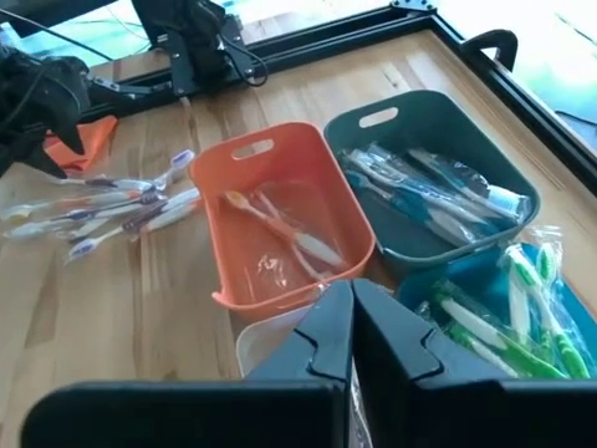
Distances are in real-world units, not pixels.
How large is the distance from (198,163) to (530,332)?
13.81 inches

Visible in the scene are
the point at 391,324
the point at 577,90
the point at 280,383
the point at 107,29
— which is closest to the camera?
the point at 280,383

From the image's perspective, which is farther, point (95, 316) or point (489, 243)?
point (95, 316)

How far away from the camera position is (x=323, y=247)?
39.3 cm

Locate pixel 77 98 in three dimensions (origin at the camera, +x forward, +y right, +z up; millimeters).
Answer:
(451, -242, 137)

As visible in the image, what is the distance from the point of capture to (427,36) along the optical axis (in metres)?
0.644

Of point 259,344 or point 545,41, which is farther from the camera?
point 545,41

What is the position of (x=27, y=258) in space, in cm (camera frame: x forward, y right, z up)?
(49.8, -32.6, -4.1)

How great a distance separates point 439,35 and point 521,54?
166.5cm

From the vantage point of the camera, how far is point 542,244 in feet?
1.003

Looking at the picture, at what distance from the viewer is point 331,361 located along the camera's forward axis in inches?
2.44

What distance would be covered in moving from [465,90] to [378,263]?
327 millimetres

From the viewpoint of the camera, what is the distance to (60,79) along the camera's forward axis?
44.3 centimetres

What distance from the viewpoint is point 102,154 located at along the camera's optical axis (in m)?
0.595

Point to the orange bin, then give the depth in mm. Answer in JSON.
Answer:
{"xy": [275, 228], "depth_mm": 436}

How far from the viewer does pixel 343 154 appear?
0.455 metres

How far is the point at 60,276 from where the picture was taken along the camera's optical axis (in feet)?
1.553

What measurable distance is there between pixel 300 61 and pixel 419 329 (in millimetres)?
641
